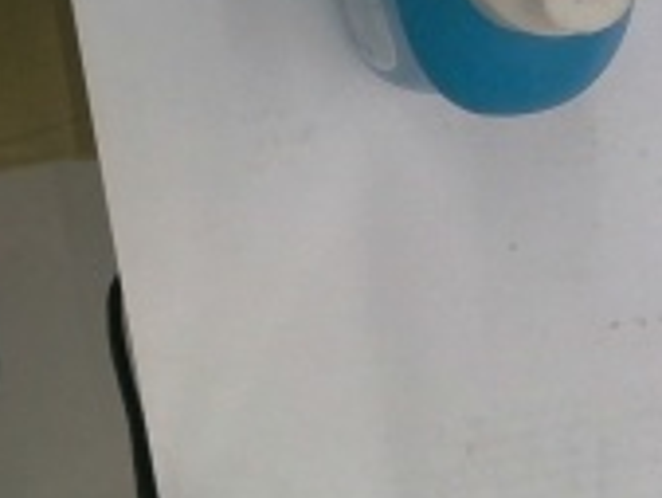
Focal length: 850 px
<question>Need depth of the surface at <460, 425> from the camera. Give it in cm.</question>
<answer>Looks like 38.6 cm.</answer>
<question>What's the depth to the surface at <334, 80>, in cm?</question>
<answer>Somewhere near 34.2 cm.</answer>
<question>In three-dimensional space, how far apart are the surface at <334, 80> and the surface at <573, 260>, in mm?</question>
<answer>My estimate is 127 mm.</answer>
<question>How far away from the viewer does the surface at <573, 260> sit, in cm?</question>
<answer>Approximately 37.0 cm.</answer>
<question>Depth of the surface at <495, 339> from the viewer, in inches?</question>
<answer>The surface at <495, 339> sits about 14.8 in away.</answer>
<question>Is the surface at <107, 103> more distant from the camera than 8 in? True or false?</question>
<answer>true</answer>
